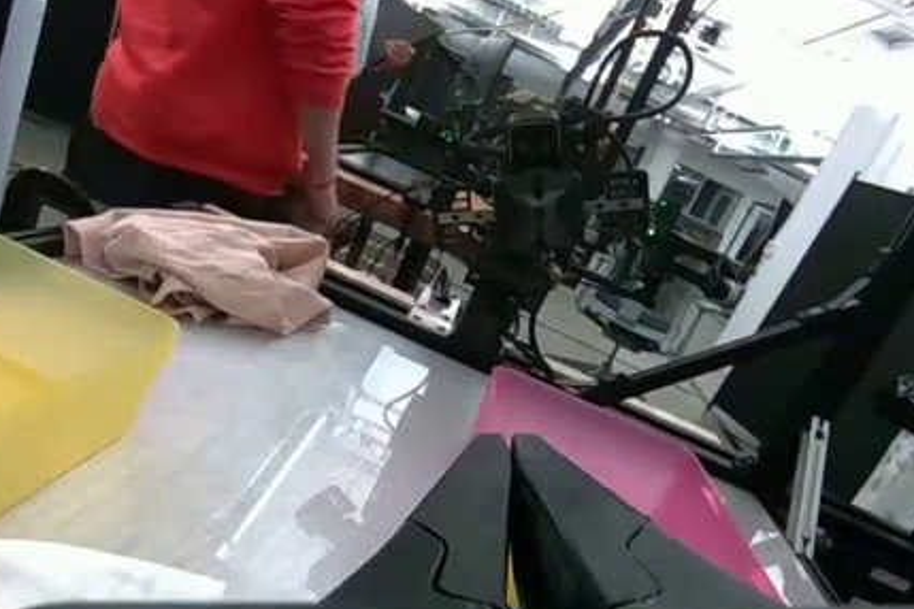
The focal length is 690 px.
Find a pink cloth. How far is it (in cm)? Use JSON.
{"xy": [220, 265], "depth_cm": 58.1}
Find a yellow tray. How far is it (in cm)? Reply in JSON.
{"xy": [30, 354], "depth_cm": 42.0}
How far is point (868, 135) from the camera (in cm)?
397.2
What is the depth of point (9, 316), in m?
0.42
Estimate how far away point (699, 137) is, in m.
4.47
